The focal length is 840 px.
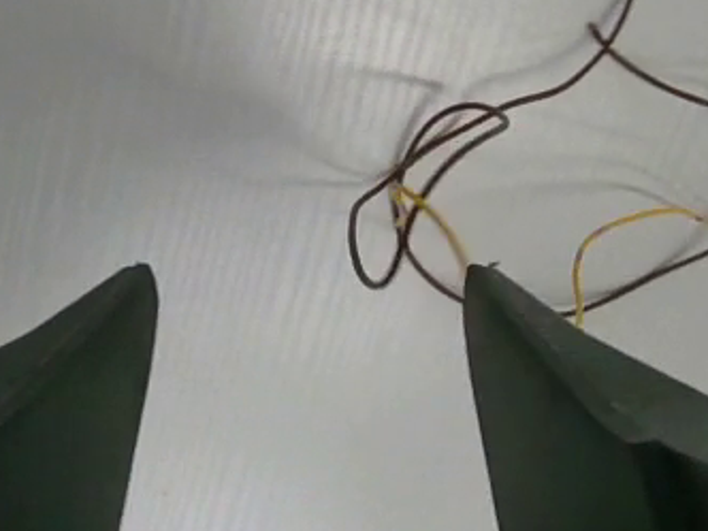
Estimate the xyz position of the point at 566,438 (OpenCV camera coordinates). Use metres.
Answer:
(0.022, 0.018, 0.090)

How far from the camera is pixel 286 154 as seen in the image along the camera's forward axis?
0.221 meters

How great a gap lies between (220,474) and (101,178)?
0.097 m

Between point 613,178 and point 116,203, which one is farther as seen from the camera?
point 613,178

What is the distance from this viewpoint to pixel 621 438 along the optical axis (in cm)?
7.7

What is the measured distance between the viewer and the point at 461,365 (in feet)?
0.852

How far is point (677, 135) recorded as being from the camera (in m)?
0.249

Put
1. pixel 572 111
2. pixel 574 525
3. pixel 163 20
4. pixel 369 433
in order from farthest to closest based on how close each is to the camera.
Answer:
pixel 369 433, pixel 572 111, pixel 163 20, pixel 574 525

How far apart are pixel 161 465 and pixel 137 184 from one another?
0.086 metres

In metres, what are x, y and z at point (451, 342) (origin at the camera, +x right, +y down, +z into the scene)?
(0.027, 0.023, 0.256)

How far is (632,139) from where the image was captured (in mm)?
245

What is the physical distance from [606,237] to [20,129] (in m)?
0.169

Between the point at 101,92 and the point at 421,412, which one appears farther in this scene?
the point at 421,412

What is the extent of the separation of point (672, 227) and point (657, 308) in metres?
0.027

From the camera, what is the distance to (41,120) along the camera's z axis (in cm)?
20.2

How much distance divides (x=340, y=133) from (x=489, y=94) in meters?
0.043

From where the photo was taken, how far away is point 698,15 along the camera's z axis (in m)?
0.236

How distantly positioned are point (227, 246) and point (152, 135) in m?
0.036

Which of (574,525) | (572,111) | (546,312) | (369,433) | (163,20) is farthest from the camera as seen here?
(369,433)

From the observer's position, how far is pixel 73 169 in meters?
0.209

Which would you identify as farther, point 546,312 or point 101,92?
point 101,92

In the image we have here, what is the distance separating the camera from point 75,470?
0.326 ft

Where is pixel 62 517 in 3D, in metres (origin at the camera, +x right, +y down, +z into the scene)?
(-0.033, 0.028, 0.095)
